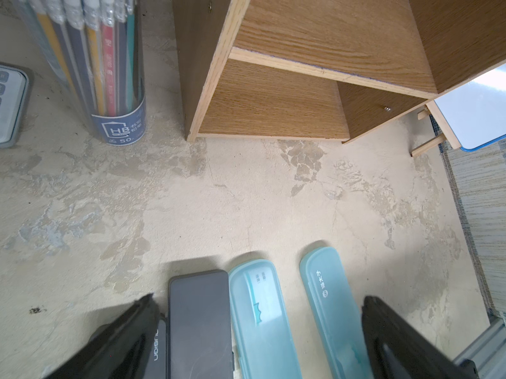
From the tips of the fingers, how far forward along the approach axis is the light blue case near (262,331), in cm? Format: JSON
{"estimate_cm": 10.5}
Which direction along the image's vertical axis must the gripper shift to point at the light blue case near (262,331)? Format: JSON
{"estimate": "down"}
